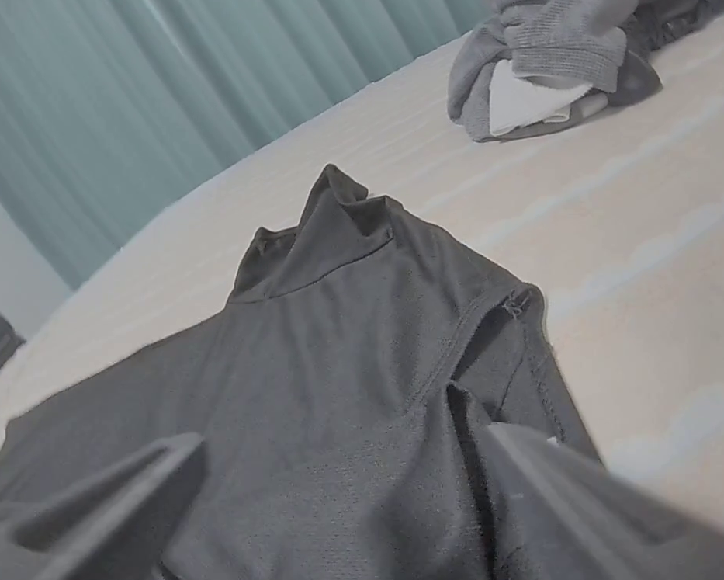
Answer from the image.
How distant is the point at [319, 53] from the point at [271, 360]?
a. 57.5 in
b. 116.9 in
a.
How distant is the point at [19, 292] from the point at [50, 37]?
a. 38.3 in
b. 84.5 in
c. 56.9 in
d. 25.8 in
c.
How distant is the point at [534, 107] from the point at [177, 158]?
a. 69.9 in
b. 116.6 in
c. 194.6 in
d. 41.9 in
a.
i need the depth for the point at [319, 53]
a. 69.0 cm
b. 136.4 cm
b.
